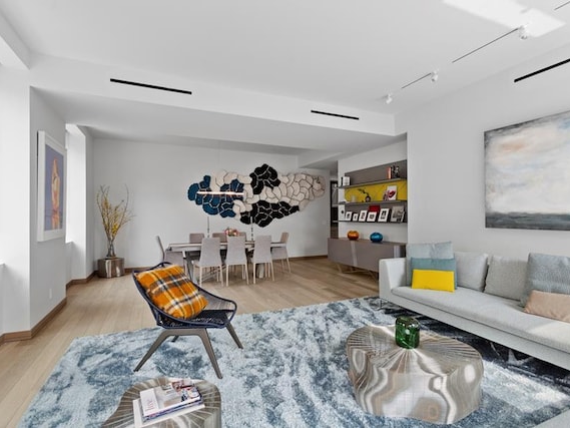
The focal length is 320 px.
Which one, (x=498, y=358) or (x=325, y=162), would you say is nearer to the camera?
(x=498, y=358)

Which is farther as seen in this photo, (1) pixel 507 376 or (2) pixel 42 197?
(2) pixel 42 197

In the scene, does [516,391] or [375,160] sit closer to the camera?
[516,391]

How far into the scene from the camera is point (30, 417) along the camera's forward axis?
1.98m

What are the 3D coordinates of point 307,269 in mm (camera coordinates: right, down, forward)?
(502, 1234, 7109)

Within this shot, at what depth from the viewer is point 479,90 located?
3.88 meters

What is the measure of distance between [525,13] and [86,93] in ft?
13.9

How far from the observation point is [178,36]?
2995 mm

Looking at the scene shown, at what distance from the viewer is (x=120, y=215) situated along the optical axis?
672 centimetres

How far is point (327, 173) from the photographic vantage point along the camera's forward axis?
29.8 feet

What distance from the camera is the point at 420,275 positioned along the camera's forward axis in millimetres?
3513

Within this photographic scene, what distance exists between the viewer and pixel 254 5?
2.54 meters

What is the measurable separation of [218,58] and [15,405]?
3335 mm

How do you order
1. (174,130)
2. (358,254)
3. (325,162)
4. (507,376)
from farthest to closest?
(325,162) > (358,254) > (174,130) > (507,376)

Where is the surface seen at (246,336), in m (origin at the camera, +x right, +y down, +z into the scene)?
(-0.38, 1.22, 3.19)

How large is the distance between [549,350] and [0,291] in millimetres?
4676

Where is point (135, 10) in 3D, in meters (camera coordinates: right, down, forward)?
(-1.21, -1.65, 2.62)

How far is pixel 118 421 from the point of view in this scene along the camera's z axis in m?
1.31

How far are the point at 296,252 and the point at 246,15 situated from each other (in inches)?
256

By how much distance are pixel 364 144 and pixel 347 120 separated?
46.5 inches

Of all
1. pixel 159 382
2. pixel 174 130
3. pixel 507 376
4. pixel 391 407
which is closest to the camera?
pixel 159 382

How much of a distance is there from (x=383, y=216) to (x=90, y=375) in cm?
503

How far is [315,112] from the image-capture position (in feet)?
15.2
